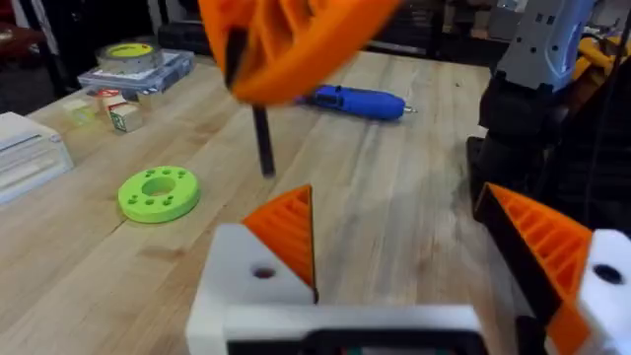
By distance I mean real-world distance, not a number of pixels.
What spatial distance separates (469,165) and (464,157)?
0.034 meters

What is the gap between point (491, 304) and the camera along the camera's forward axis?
33.4 centimetres

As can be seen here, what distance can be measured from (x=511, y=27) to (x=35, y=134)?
1965 millimetres

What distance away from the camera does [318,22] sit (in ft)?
0.289

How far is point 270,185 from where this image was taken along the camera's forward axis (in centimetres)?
46.1

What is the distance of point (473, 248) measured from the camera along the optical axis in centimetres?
38.9

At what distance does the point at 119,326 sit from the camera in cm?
30.0

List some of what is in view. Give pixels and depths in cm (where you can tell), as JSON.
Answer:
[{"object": "thin dark pin", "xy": [262, 143]}, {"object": "lime-green disc", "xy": [157, 192], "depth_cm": 43.5}]

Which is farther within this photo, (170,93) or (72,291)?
(170,93)

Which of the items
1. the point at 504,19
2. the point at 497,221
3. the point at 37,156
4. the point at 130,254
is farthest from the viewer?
the point at 504,19

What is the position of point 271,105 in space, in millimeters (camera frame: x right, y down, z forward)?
(-12, -22, 102)

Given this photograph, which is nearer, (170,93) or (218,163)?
(218,163)

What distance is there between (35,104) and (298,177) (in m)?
2.653

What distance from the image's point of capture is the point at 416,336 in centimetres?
9.9

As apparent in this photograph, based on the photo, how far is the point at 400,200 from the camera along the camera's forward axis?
44.9cm

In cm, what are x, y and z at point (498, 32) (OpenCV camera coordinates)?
(91.4, -73.3, 176.7)

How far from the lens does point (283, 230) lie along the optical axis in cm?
14.4

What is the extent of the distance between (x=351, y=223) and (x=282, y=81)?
0.331 metres
